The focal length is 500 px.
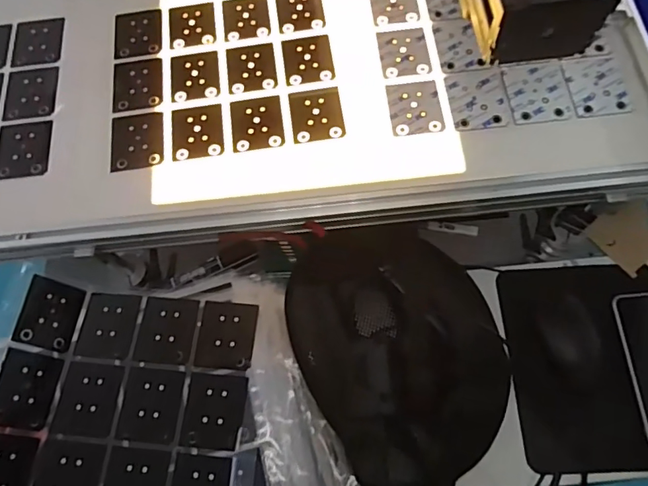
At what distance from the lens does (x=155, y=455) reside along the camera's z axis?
1.510 feet

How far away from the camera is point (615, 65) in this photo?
0.503m

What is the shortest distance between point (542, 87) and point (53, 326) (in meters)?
0.540

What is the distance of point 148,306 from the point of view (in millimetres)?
513

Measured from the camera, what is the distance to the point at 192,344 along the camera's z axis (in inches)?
19.48

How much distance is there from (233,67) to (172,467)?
0.399m

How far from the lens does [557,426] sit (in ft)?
1.761

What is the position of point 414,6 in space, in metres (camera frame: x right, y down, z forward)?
(0.100, -0.262, 0.546)

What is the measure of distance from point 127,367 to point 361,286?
265 millimetres

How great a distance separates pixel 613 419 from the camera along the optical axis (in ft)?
1.751

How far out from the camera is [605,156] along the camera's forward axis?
478 mm

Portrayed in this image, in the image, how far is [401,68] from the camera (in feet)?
1.704

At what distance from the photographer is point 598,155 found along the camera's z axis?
18.85 inches

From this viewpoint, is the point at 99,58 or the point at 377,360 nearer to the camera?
the point at 377,360

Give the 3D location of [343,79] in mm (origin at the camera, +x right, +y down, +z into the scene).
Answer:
(20, -171, 516)

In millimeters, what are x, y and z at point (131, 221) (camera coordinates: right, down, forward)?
(-187, -21, 486)

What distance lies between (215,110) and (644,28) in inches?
17.13

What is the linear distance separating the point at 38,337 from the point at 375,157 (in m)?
0.367

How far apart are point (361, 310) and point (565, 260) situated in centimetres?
24.9

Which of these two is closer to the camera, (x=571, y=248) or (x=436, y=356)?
(x=436, y=356)

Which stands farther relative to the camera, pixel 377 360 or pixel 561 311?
pixel 561 311
